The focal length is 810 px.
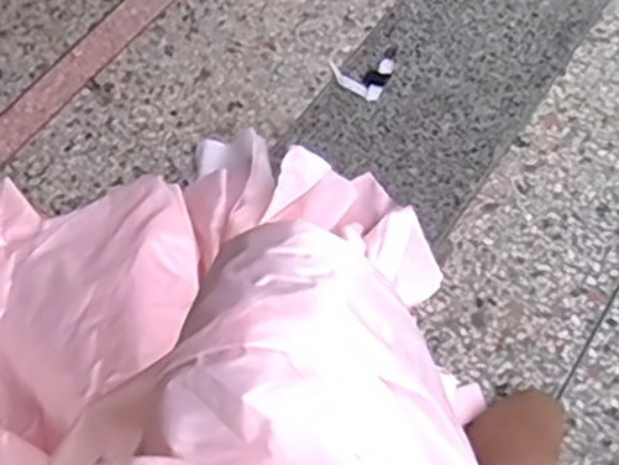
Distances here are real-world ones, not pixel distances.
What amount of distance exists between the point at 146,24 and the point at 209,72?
0.448 feet

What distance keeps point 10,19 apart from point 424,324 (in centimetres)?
77.3

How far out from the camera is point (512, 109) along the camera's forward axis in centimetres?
106.1

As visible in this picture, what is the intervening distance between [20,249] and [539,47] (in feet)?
2.41

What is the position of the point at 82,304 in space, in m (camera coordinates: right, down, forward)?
(-0.238, 0.076, 0.848)

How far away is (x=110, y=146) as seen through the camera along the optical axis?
3.543ft

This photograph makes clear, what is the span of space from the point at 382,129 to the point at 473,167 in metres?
0.13

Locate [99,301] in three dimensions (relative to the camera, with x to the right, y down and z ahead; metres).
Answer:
(-0.217, 0.071, 0.838)

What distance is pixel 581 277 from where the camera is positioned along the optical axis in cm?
93.5

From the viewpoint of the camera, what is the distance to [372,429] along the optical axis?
442 mm

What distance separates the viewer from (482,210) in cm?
98.8

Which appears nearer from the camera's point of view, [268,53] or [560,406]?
[560,406]

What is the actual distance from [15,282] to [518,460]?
1.918 feet

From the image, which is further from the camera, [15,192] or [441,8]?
[441,8]

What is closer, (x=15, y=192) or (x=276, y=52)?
(x=15, y=192)

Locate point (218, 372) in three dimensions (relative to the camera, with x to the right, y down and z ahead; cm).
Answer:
(-5.0, 7.7, 44.2)

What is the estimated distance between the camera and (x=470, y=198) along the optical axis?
99.9cm

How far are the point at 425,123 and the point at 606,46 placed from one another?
0.917 feet

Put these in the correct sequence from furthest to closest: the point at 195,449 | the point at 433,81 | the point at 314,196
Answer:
the point at 433,81
the point at 314,196
the point at 195,449

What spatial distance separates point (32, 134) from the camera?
1096 mm

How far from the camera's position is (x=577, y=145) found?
102.7 cm

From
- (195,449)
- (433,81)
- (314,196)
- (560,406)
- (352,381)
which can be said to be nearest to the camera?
(195,449)

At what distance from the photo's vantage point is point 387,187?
3.332 feet
